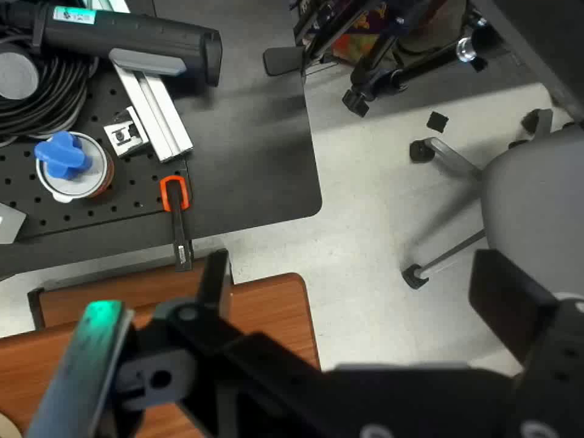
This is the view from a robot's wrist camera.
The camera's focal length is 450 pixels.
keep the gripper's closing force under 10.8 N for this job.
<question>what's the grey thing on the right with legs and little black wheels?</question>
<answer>an office chair</answer>
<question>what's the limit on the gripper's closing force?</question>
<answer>10.8 N</answer>
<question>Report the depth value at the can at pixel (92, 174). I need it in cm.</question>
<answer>Approx. 43.5 cm</answer>
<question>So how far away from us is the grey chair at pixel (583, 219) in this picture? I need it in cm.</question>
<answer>Approx. 87.3 cm</answer>
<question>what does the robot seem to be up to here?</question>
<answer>reaching over a cluttered workbench</answer>
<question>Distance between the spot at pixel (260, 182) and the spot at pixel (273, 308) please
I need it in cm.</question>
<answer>Approx. 15.2 cm</answer>
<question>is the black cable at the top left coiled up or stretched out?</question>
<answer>it's coiled up in a bundle.</answer>
